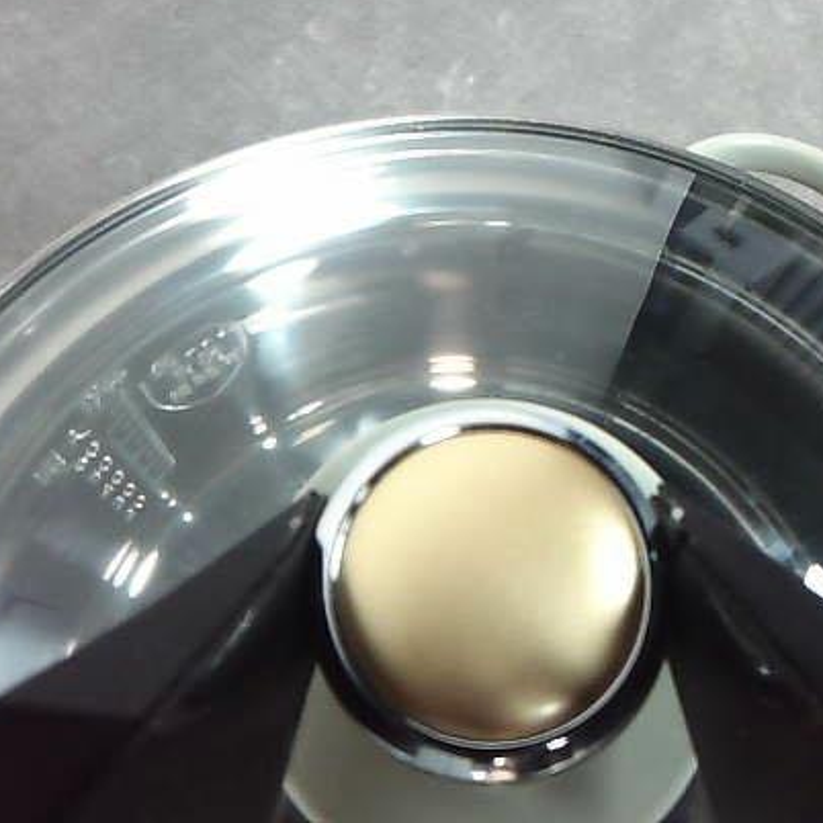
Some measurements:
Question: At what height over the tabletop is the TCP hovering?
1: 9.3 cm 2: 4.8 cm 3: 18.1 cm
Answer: 3

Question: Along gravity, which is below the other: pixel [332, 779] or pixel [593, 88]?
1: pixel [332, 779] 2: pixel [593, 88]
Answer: 2

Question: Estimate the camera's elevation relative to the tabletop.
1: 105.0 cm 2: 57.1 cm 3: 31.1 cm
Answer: 3

